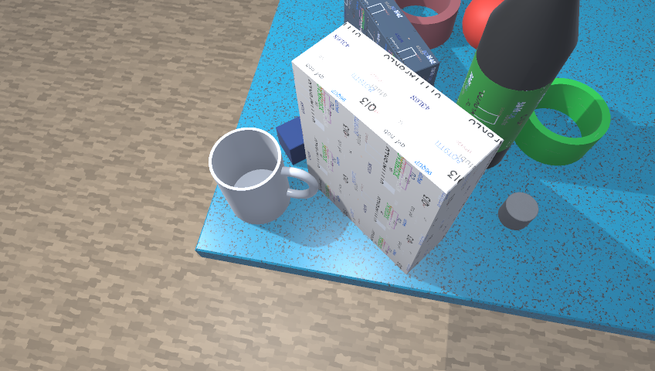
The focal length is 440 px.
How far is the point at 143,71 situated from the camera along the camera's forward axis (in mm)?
1690

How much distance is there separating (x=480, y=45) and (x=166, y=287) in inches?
46.72

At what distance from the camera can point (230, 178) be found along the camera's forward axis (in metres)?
0.506

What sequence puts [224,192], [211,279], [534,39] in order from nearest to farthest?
1. [534,39]
2. [224,192]
3. [211,279]

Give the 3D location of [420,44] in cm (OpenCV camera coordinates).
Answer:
(10.7, -16.2, 50.0)

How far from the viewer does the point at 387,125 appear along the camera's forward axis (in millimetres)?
312

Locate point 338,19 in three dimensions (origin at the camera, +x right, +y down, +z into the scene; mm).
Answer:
(17, -245, 644)

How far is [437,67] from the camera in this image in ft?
1.619

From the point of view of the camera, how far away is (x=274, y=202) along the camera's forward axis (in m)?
0.471

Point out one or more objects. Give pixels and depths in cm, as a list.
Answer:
- mug [250,168]: 52.5 cm
- cylinder [517,211]: 47.1 cm
- box [387,144]: 30.7 cm

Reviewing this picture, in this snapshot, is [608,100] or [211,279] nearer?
[608,100]

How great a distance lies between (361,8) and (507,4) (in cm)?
22.1

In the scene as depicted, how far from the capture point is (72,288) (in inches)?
51.92

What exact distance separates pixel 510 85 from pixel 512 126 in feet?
0.219

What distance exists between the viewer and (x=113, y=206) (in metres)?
1.436

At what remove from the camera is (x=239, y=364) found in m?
1.208

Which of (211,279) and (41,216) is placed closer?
(211,279)

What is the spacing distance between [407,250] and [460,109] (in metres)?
0.156
